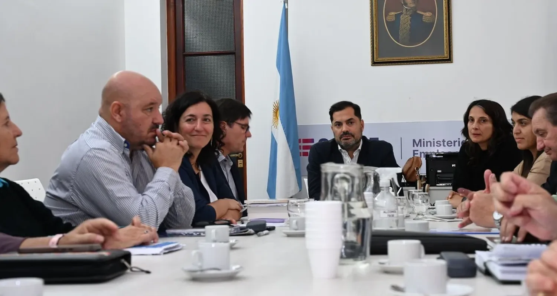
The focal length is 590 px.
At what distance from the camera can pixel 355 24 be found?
5.85m

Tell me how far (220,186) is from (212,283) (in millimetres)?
2303

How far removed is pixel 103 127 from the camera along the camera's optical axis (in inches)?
96.5

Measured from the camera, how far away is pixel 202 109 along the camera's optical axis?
3314 mm

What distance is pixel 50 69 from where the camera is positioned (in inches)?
192

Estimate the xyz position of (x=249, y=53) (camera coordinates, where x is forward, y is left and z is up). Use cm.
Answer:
(597, 29, 97)

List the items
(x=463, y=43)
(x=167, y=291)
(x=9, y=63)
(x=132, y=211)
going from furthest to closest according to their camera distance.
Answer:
(x=463, y=43), (x=9, y=63), (x=132, y=211), (x=167, y=291)

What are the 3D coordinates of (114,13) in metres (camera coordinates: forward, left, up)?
(6.01, 1.68, 1.39)

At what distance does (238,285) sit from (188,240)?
899mm

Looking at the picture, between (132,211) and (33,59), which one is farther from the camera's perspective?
(33,59)

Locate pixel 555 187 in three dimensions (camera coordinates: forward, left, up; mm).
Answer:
(2854, -1350, -193)

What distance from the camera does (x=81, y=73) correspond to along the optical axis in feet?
17.8

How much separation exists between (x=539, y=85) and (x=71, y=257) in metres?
5.27

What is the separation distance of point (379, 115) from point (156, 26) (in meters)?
2.50

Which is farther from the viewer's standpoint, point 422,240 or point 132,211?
point 132,211

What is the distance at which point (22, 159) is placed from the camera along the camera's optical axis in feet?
14.6

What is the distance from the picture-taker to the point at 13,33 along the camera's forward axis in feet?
14.4

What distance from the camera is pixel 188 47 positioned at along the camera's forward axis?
6270 millimetres

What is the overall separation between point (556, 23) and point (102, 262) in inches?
214

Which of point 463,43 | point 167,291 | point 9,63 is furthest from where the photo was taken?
point 463,43

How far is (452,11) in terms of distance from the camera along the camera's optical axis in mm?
5684

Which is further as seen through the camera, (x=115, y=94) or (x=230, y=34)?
(x=230, y=34)

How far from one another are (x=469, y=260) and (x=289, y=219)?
1121 mm
